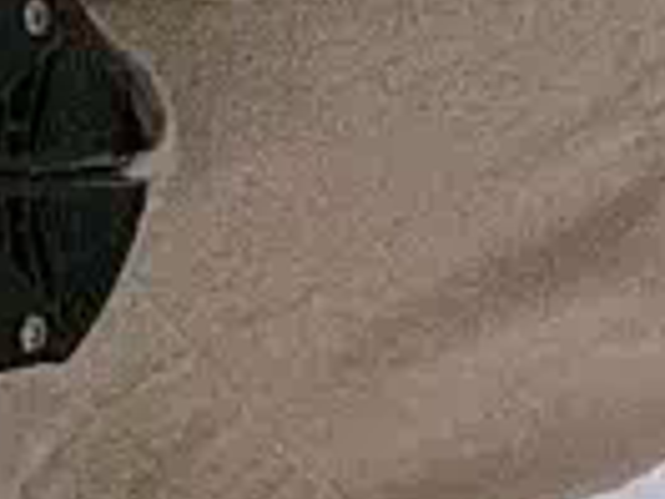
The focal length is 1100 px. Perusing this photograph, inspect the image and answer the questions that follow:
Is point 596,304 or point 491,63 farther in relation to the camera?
point 596,304

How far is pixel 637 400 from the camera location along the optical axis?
0.382 metres

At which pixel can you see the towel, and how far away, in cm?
(632,143), 31.5 cm

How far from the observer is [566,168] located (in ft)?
1.028

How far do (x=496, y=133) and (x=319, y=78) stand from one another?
0.055m

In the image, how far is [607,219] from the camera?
328 millimetres

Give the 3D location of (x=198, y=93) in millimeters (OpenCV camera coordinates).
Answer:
(-31, -38, 268)

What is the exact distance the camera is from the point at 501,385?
1.166ft

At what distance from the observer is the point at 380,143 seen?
0.946 feet

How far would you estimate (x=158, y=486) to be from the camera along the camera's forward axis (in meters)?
0.324

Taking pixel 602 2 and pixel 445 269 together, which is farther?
pixel 445 269

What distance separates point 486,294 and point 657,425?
0.353 ft

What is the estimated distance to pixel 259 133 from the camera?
278 mm

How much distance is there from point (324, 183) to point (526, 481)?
149mm

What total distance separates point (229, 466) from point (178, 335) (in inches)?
1.91

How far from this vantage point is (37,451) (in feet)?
1.015

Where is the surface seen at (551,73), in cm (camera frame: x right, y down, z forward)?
(6.0, -4.8, 29.1)
